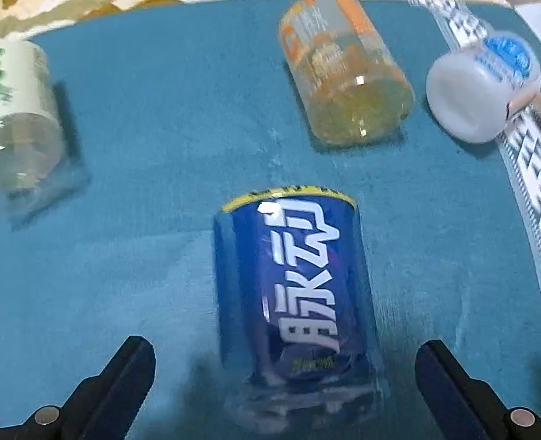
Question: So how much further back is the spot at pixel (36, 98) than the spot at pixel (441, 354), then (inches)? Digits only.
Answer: 2.9

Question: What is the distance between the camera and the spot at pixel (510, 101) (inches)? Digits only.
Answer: 6.7

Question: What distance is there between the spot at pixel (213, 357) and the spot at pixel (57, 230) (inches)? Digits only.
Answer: 4.6

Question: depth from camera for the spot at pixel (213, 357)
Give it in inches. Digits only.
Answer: 6.5

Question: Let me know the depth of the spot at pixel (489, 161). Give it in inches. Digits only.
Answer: 8.3

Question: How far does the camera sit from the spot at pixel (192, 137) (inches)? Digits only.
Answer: 8.3

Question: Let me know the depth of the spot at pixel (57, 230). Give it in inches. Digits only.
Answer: 7.3

